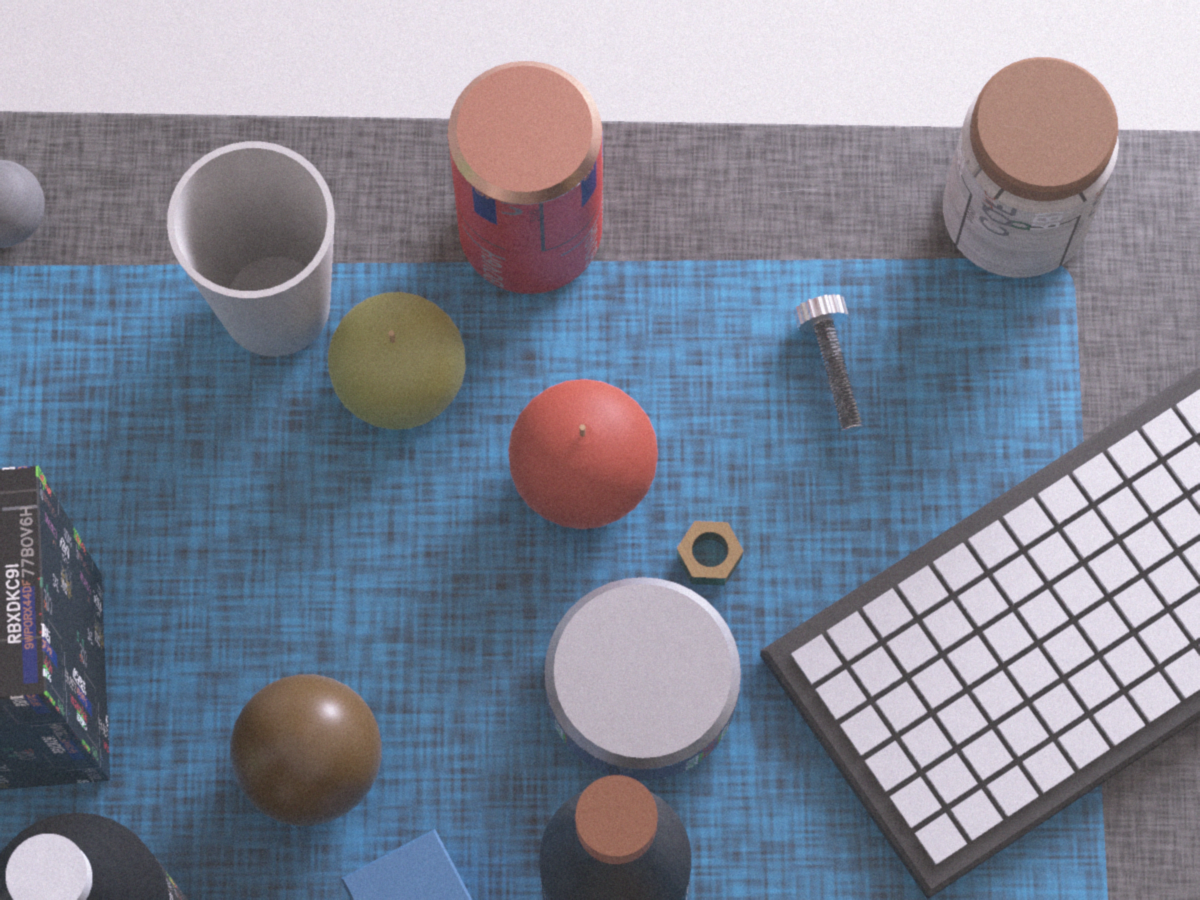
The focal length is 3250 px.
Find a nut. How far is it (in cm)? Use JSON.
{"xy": [715, 534], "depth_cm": 145.0}
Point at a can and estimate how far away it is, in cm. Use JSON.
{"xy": [527, 176], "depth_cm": 138.0}
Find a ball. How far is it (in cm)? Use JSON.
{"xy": [305, 750], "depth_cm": 136.7}
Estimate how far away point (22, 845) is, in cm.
120.6
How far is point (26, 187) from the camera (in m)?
1.47
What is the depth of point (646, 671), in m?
1.41
